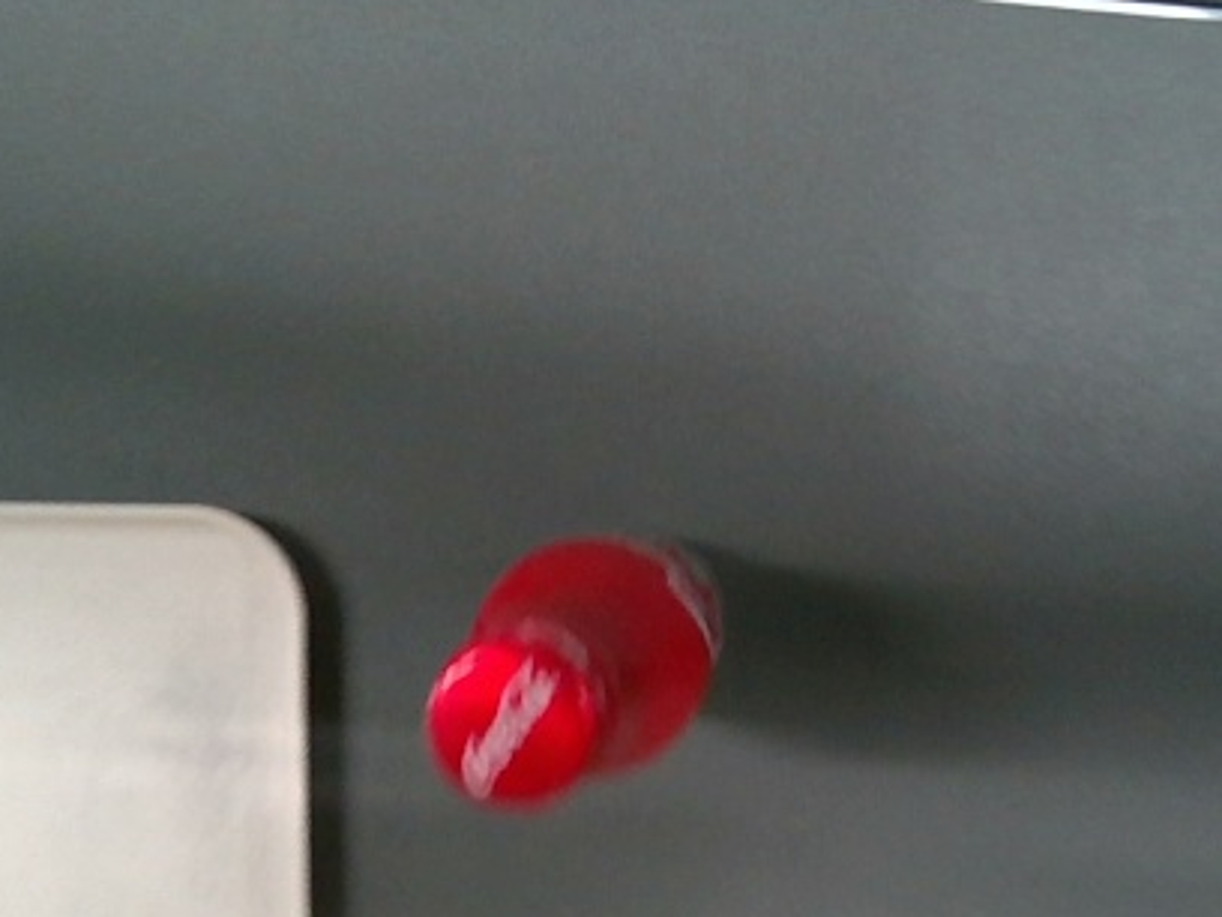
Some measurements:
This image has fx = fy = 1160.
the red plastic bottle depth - 8.1 inches
